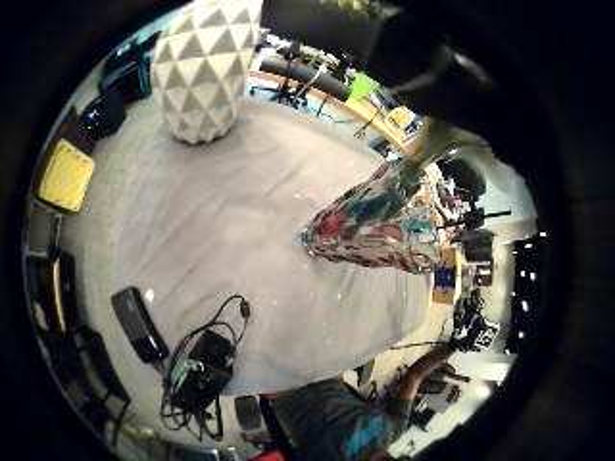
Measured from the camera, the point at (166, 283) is 27.4cm away.
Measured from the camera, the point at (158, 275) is 27.2cm away.
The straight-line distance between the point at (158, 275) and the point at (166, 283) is 2.4cm.
